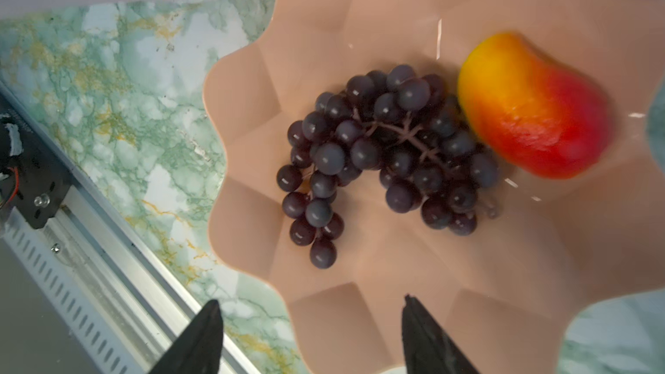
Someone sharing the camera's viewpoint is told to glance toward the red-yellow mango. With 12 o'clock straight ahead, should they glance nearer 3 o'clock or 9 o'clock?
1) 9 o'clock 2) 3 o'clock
2

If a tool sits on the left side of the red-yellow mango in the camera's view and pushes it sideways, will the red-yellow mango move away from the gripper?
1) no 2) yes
2

